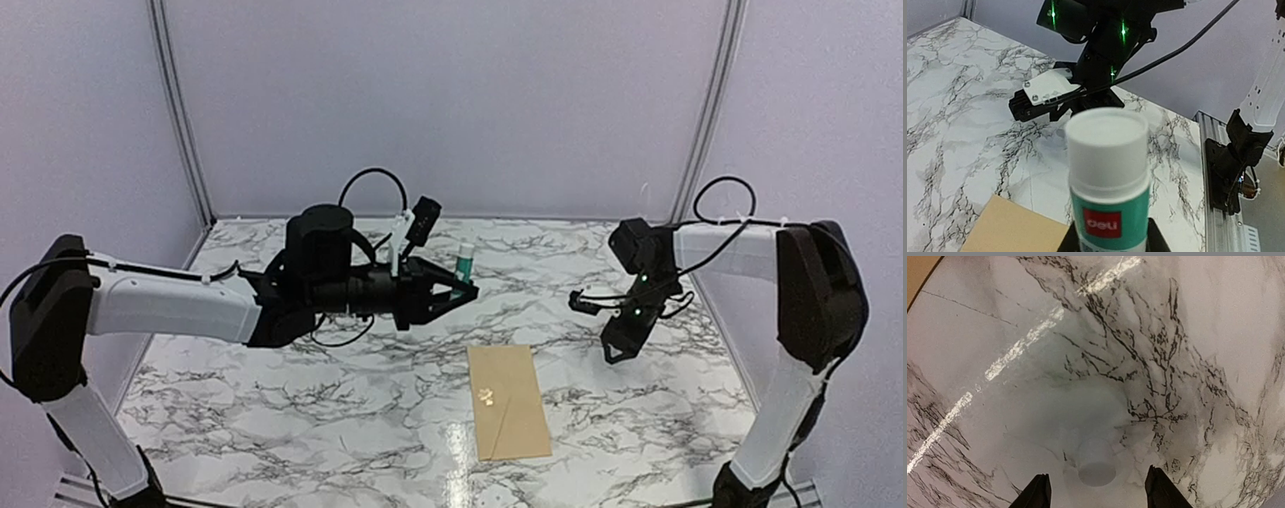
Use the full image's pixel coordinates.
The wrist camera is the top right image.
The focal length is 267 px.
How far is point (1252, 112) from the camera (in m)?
0.420
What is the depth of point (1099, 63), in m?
0.335
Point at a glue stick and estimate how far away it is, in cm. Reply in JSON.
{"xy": [1108, 165], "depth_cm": 4.8}
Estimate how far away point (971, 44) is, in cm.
55.9
